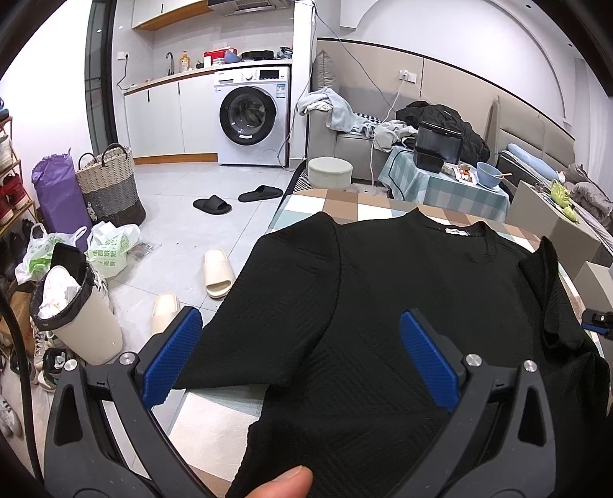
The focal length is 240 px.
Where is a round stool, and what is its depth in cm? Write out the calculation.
Location: (326, 172)
Endpoints: (308, 172), (351, 173)
Apparent size = sqrt((351 - 308)**2 + (173 - 172)**2) = 43 px
Physical size ~ 31.1 cm
Distance from the camera = focal length * physical size / apparent size = 240 * 31.1 / 43 = 173.6 cm
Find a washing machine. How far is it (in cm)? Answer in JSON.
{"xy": [252, 97], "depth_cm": 184.8}
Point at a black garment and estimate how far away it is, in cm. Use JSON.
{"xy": [307, 320], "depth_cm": 27.9}
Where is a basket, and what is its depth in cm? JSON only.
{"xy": [107, 182], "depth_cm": 112.5}
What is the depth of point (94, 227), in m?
1.112
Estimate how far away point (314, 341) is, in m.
0.253
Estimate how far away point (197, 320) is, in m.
0.109
